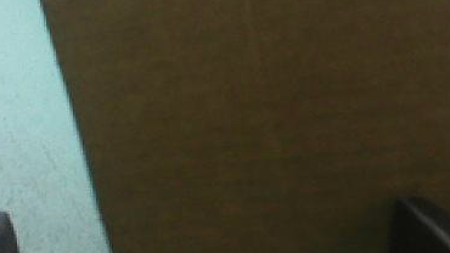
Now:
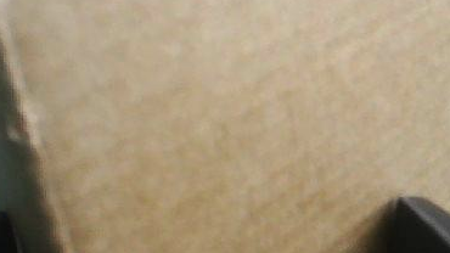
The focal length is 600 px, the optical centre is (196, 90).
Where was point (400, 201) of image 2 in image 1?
on the gripper
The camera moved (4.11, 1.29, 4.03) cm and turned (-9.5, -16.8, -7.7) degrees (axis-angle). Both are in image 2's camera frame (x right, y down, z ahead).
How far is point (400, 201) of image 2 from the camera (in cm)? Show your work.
Match in image 1: it moves with the camera, so can't triangulate
Depth ~ 11.4 cm
